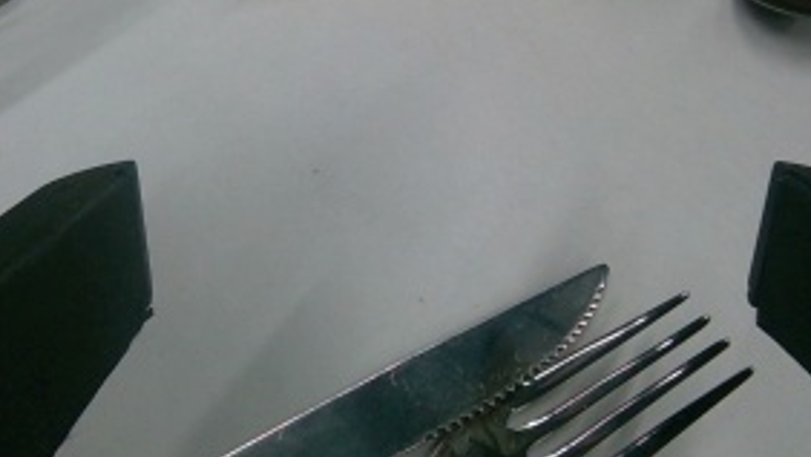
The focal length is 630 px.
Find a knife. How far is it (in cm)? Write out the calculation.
Location: (409, 403)
Endpoints: (388, 368), (423, 437)
Size in pixels = sqrt((423 - 388)^2 + (437 - 368)^2) = 77 px
Real size: about 1.4 cm
Depth = focal length * real size / size in pixels = 630 * 1.4 / 77 = 11.5 cm
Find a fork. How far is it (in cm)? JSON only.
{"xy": [496, 452], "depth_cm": 11.5}
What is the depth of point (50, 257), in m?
0.069
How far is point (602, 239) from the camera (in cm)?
14.9
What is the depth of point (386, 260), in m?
0.139
